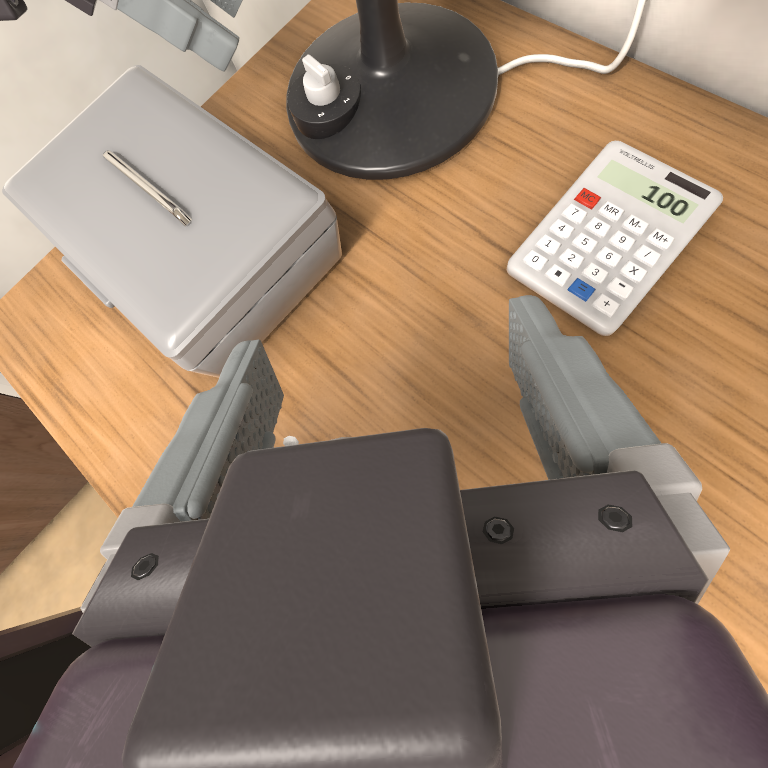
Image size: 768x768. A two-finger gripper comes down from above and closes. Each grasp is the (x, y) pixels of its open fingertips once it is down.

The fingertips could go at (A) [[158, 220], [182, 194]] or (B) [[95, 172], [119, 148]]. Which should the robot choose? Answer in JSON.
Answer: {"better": "A", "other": "off_balance"}

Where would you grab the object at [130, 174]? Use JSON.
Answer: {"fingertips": [[132, 202], [161, 174]]}

